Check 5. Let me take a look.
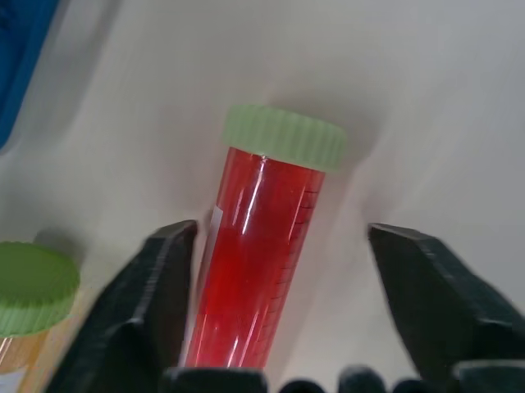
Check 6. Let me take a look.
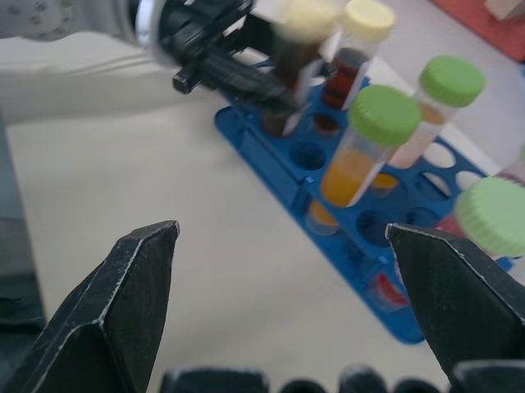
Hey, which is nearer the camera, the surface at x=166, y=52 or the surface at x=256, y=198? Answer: surface at x=166, y=52
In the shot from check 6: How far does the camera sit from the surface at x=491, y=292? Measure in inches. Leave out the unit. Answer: 2.4
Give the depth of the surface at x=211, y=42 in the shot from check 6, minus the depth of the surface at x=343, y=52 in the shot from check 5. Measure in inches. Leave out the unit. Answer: 4.4
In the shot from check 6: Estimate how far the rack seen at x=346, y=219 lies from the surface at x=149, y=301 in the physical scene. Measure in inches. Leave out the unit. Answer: 6.4
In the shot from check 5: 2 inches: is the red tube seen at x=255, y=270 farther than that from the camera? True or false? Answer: True
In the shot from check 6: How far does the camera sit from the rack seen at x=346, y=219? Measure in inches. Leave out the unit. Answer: 8.4
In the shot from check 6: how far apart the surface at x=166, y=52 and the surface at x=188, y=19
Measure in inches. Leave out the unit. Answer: 1.1
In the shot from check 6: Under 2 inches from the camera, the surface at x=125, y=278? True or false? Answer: False
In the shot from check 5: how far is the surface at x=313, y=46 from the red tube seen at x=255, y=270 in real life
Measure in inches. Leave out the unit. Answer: 2.8
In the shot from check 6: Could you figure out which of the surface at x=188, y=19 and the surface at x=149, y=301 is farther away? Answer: surface at x=188, y=19
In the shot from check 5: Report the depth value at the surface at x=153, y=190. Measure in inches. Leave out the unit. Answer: 4.4
